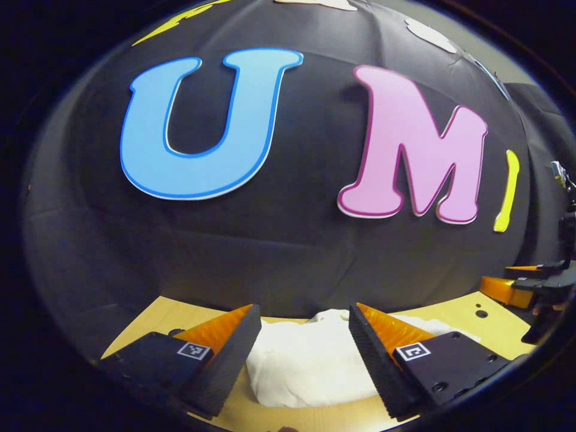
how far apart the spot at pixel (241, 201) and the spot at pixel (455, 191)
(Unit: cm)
~41.0 centimeters.

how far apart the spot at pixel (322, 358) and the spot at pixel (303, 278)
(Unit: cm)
~19.6 centimeters.

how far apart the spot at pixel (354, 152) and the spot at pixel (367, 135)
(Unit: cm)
~3.9 centimeters.

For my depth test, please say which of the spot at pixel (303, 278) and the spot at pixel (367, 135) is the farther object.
The spot at pixel (303, 278).

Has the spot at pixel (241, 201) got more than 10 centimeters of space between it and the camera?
Yep.

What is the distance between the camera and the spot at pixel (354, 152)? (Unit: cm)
~26.7 centimeters.

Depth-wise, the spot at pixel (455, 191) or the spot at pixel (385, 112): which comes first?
The spot at pixel (385, 112).

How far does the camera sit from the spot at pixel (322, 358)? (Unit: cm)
~27.0 centimeters.

